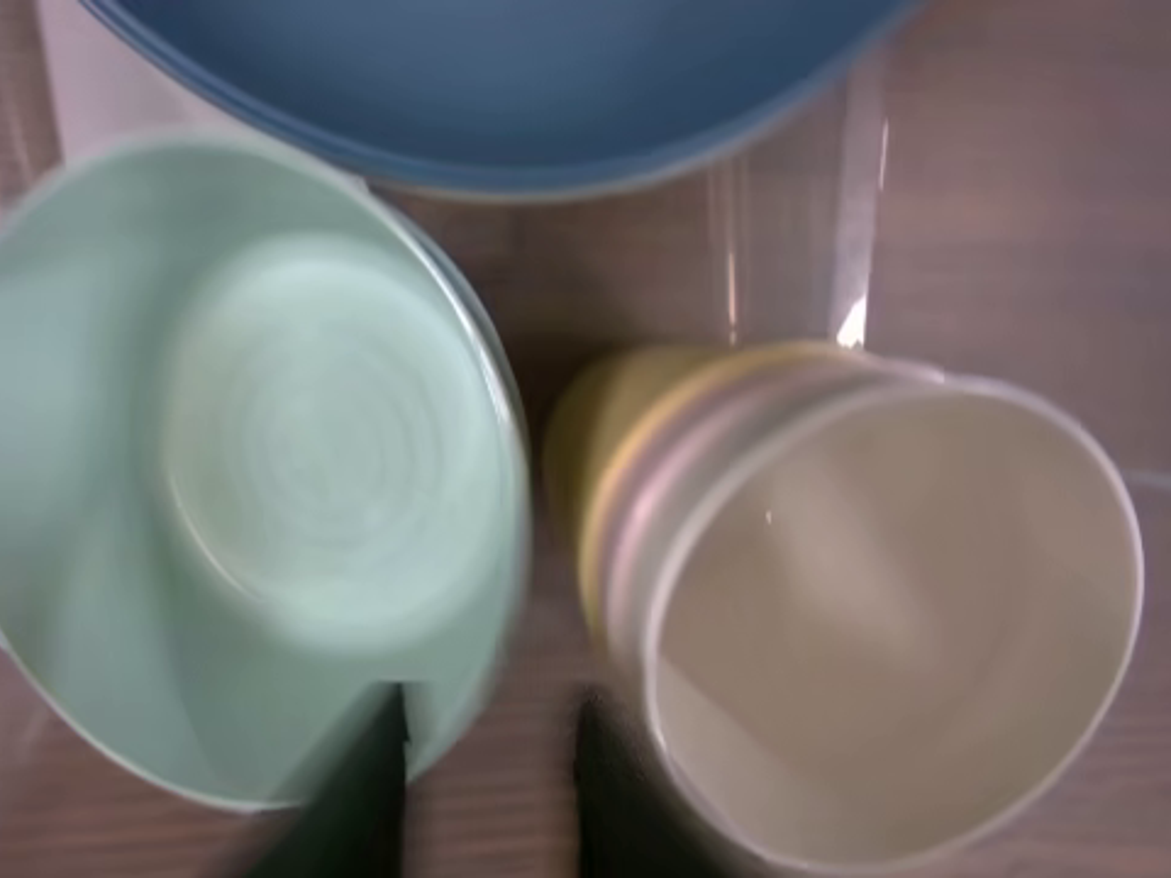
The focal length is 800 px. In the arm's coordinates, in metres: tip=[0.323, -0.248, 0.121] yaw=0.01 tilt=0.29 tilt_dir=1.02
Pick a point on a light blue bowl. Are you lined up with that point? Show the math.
Light blue bowl: at (508, 98)
Going straight down, the gripper lands at: (420, 464)
Offset right in the picture ≈ 0.017 m
Offset up in the picture ≈ 0.090 m
Picture right, in the arm's axes = (cos(yaw), sin(yaw)) = (cos(0.01), sin(0.01)) = (1.000, 0.010)
Picture up, in the arm's axes = (-sin(yaw), cos(yaw)) = (-0.010, 1.000)
Move = offset right · picture right + offset up · picture up = 0.017 · (1.000, 0.010) + 0.090 · (-0.010, 1.000) = (0.016, 0.090) m
Target = tip + move = (0.323, -0.248) + (0.016, 0.090) = (0.339, -0.158) m
Length of the move = √(0.016² + 0.090²) = 0.091 m
Lined up (within 0.02 m)? 0.091 ≥ 0.02, so no
